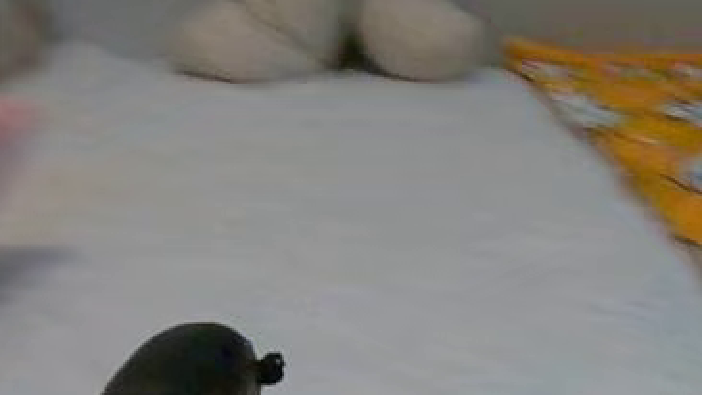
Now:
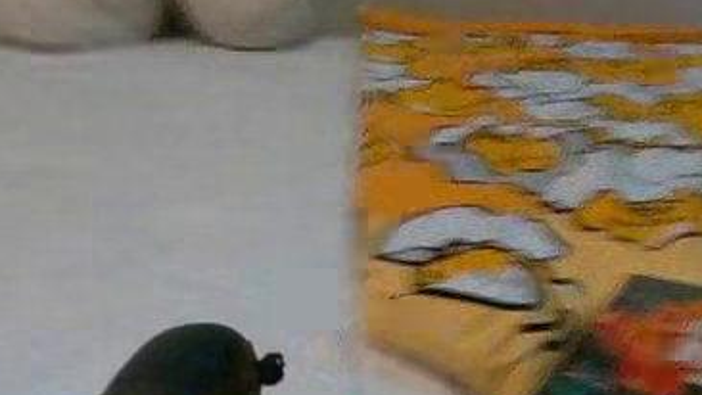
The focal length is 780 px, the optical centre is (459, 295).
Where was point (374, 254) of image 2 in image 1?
out of view
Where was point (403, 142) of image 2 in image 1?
[663, 174]
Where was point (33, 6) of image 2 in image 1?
[230, 41]
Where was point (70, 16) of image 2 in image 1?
[264, 50]
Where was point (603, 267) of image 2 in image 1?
out of view
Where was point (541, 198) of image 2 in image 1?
out of view
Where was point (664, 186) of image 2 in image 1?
out of view
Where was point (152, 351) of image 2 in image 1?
on the gripper
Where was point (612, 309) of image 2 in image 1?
out of view
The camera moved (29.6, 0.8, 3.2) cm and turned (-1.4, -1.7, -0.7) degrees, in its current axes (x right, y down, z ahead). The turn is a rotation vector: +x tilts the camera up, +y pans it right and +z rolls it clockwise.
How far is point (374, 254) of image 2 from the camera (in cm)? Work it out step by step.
Same point in image 1: out of view, so can't triangulate
Depth ≈ 56.3 cm
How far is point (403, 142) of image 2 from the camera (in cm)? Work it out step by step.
Same point in image 1: (663, 174)
Lens distortion: small
Without the rotation = (663, 174) rotated by (1.4, 1.7, 0.7) degrees = (690, 156)
Shift in x = 690 − 403 = 287 px
Pixels from centre = 690 − 459 = 231 px
Depth = (focal length × move right − pixels from centre × move ahead) / shift = (780 × 29.6 − 231 × 3.2) / 287 = (23088 − 739.2) / 287 = 22348.8 / 287 = 77.9 cm
